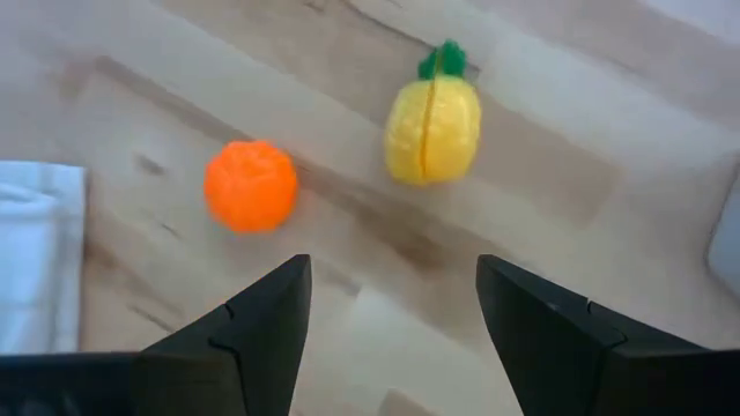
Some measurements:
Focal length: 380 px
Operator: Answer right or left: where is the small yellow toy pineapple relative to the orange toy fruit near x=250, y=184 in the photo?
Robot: right
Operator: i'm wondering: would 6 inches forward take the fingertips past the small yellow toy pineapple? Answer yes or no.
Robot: yes
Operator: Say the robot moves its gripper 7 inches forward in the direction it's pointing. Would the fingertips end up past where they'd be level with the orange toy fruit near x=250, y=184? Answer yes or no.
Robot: yes
